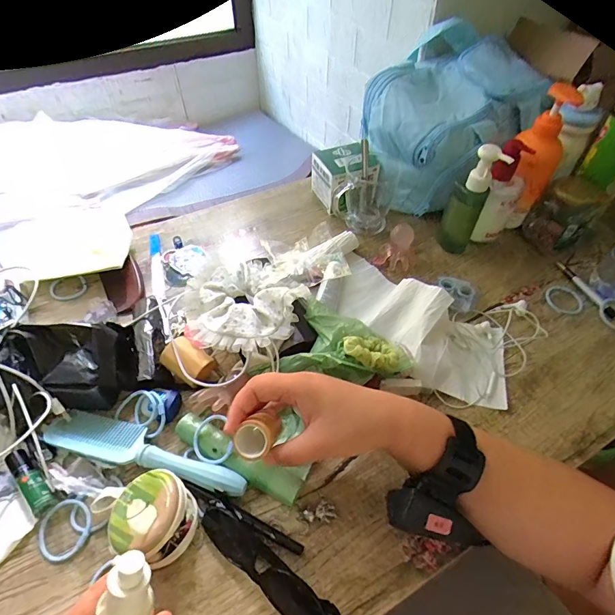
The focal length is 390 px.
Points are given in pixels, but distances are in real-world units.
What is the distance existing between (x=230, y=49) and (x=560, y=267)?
108.6 centimetres

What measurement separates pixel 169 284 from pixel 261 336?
7.87 inches

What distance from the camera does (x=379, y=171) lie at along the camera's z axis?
2.043 ft

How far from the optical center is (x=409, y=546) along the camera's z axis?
354 mm

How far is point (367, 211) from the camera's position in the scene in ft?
2.02

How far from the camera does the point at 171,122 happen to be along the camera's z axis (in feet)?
3.89

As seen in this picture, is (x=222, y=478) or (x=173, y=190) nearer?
(x=222, y=478)

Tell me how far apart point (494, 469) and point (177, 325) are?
388mm

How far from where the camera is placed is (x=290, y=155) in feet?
3.63

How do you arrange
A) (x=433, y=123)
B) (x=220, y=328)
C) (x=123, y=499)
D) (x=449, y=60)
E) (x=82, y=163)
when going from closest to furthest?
(x=123, y=499) → (x=220, y=328) → (x=433, y=123) → (x=449, y=60) → (x=82, y=163)

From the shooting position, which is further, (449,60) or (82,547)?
(449,60)

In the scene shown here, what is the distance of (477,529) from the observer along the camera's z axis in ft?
1.12

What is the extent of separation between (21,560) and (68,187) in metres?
0.83

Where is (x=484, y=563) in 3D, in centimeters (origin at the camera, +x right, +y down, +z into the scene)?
(21.0, 30.4, 44.9)

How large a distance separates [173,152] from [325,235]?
2.270 feet

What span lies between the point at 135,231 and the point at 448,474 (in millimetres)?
562

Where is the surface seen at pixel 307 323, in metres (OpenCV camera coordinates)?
(0.000, 0.020, 0.485)

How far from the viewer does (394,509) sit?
1.039 ft

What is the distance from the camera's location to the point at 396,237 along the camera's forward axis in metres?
0.55

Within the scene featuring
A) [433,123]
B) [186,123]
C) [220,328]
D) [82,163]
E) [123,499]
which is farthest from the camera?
[186,123]

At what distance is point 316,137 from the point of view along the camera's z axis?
1091mm

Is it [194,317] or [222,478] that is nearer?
[222,478]

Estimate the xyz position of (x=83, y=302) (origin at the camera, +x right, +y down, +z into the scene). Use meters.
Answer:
(-0.305, -0.006, 0.532)
